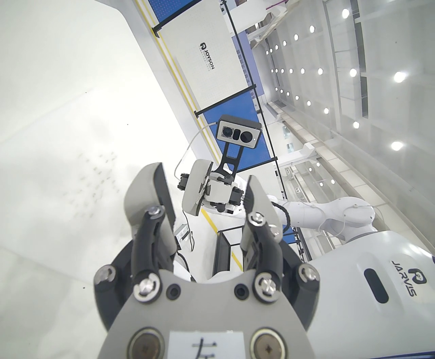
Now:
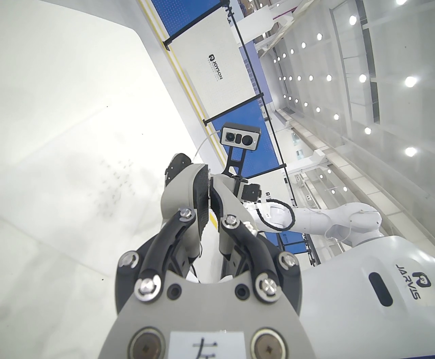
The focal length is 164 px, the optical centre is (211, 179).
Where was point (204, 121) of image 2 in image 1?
[196, 113]
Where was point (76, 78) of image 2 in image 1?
[50, 59]
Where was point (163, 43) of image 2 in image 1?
[152, 29]
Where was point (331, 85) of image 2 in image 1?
[322, 79]
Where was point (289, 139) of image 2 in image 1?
[280, 132]
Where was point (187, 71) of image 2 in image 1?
[177, 60]
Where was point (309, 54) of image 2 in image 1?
[301, 46]
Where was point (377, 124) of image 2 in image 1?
[365, 118]
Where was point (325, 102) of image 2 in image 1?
[315, 96]
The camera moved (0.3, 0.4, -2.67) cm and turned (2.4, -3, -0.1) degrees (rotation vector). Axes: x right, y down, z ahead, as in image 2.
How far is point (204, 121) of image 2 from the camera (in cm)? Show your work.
Match in image 1: (196, 113)
Lens distortion: small
Without the rotation = (196, 113) rotated by (-2.4, 3, 0.1) degrees = (205, 121)
Parallax in x = 205 - 204 = 1 px, too small to triangulate
Depth by eye ≈ 310.4 cm
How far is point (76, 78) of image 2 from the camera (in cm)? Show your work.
Match in image 1: (50, 59)
Lens distortion: too large to triangulate
Depth by eye ≈ 28.8 cm
